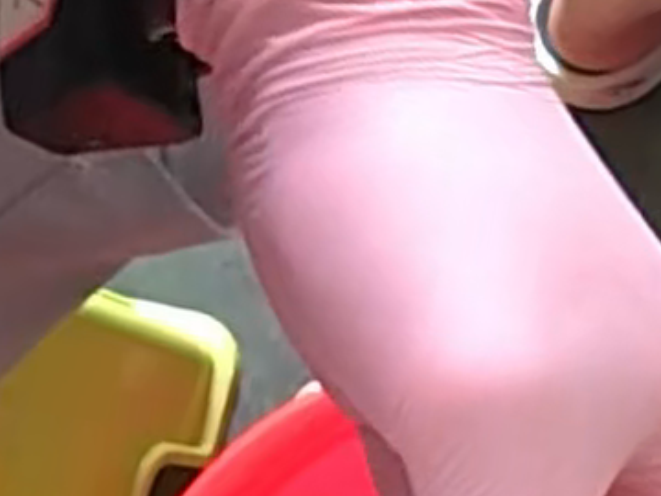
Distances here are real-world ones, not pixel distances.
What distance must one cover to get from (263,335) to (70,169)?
0.38 m

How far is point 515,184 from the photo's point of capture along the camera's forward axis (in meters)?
0.20

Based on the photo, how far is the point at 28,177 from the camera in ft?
1.37

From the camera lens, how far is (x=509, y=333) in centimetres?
18.4

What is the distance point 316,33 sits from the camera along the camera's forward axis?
0.21m

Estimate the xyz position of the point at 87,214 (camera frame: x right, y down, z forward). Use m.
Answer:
(-0.073, -0.010, 0.436)

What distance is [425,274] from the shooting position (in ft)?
0.61

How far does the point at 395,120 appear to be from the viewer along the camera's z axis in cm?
20.0

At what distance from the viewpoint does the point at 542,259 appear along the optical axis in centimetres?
19.3

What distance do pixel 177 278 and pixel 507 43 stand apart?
0.61 meters

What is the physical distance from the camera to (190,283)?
80.6cm

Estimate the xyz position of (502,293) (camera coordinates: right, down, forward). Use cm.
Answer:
(2.4, 0.6, 18.6)

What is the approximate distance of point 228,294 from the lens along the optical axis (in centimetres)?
80.5

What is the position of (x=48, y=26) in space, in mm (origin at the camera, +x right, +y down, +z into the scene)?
(-50, -39, 262)
